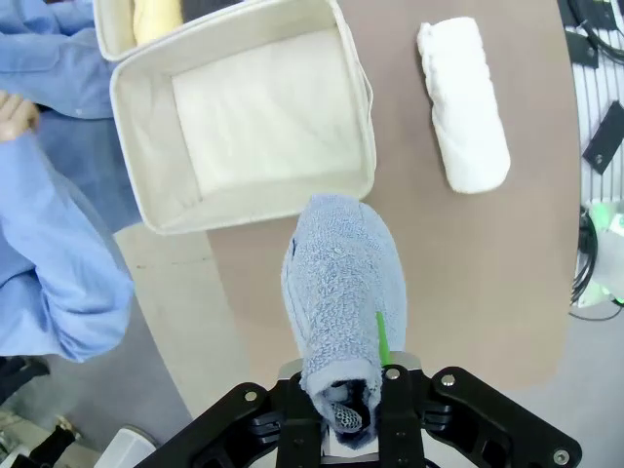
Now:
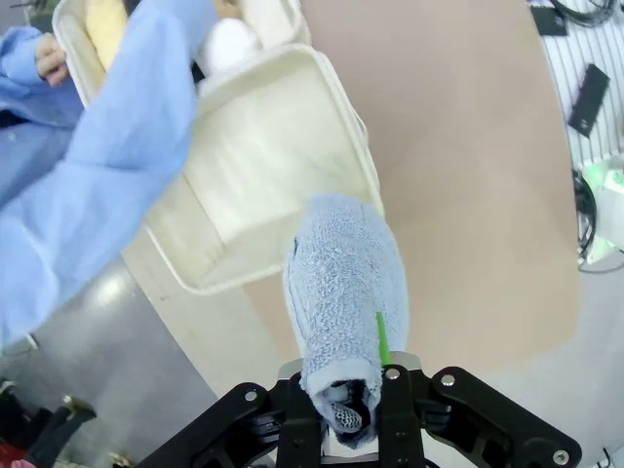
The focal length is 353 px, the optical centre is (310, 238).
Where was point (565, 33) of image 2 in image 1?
[595, 65]
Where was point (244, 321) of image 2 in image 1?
[214, 307]
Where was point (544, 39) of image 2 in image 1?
[572, 66]
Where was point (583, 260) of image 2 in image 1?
[574, 303]
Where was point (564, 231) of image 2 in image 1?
[562, 260]
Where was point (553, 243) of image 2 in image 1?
[549, 270]
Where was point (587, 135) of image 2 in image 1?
[600, 172]
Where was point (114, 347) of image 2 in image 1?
hidden
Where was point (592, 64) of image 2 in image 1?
[616, 102]
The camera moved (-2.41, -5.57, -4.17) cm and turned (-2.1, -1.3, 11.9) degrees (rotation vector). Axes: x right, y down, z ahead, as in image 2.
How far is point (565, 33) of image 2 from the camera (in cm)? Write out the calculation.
Match in image 1: (595, 65)
Lens distortion: too large to triangulate
Estimated depth ≈ 46.6 cm
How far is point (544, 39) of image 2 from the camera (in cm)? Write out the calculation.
Match in image 1: (572, 66)
Lens distortion: too large to triangulate
Estimated depth ≈ 49.1 cm
